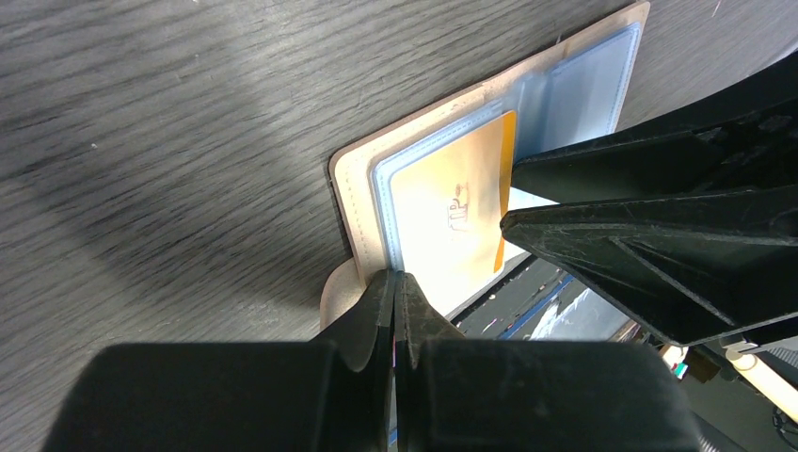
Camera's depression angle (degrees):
37
